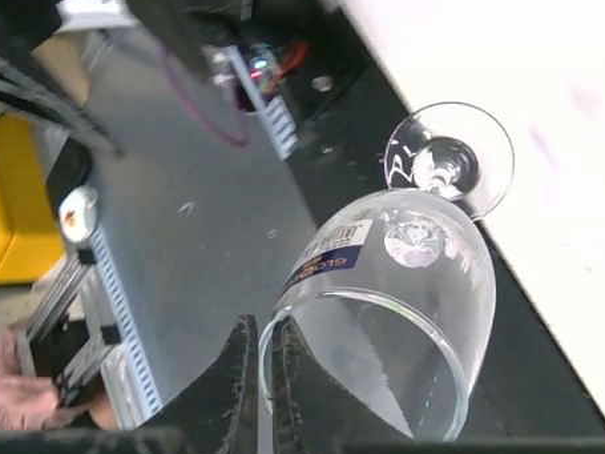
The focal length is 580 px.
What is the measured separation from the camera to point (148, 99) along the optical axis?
0.71 meters

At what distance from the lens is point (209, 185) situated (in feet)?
2.05

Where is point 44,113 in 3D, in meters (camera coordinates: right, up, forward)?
(-0.129, 0.056, 0.281)

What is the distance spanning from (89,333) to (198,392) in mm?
788

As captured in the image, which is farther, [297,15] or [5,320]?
[5,320]

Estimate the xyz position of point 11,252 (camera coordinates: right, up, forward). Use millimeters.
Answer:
(-1233, -106, 2357)

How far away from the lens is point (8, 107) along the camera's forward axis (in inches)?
11.27

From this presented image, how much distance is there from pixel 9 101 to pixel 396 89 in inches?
11.31

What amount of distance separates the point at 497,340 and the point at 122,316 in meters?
0.52

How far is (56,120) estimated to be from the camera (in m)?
0.28

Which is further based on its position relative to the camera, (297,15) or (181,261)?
(181,261)

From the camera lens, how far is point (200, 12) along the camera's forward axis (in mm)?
438

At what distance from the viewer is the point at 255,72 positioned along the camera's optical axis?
0.57 metres

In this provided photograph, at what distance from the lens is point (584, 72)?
365mm

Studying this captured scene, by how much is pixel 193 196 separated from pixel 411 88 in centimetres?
29.4

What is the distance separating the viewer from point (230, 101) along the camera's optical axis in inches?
23.70

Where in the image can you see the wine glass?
[402,290]

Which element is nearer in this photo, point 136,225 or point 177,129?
point 177,129
